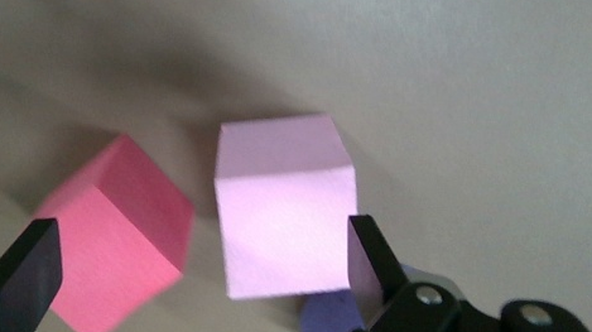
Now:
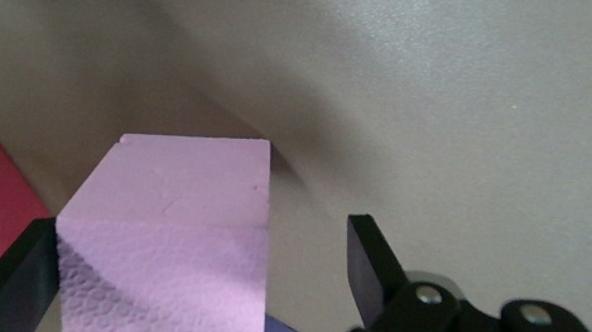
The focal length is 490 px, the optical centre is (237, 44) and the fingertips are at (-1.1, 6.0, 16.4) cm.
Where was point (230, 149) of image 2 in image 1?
[304, 124]
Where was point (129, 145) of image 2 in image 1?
[232, 131]
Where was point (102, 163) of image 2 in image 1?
[221, 146]
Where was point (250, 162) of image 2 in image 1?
[322, 130]
